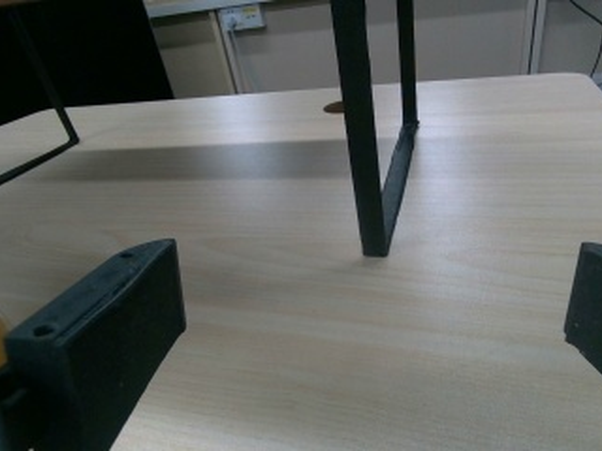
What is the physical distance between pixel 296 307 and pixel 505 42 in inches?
56.16

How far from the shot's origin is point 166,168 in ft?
1.385

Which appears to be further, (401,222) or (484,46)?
(484,46)

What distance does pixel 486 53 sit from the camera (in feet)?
4.378

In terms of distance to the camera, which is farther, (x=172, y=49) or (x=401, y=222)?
(x=172, y=49)

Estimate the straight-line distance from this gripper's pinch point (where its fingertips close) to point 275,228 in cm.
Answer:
18.3

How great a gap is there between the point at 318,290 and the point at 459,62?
1.410m

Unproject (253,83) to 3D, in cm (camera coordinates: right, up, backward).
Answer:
(-17.2, 51.6, -150.3)

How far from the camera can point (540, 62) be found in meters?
1.284

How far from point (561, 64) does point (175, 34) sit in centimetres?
131.7

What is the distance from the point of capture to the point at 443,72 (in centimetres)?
141.9

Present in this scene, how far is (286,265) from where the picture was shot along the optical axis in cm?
25.4

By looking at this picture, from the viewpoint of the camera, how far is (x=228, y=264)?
0.266m

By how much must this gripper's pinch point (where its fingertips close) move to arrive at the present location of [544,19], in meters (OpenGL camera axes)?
(0.746, 0.655, -1.106)

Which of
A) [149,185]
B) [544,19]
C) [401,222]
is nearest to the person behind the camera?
[401,222]

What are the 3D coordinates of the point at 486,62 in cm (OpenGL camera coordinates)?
(63.6, 56.0, -135.2)

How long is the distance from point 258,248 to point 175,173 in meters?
0.173

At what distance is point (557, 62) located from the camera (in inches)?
49.88

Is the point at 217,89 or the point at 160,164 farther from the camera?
the point at 217,89

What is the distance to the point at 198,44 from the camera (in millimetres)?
1470

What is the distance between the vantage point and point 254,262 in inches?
10.38

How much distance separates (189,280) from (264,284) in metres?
0.048

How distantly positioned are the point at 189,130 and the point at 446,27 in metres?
1.166

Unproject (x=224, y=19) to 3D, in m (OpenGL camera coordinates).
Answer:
(-0.253, 0.692, -1.392)

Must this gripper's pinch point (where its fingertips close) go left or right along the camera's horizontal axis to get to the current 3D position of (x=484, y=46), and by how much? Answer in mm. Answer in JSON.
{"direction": "right", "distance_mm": 598}

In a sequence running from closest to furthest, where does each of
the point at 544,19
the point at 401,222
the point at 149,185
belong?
1. the point at 401,222
2. the point at 149,185
3. the point at 544,19
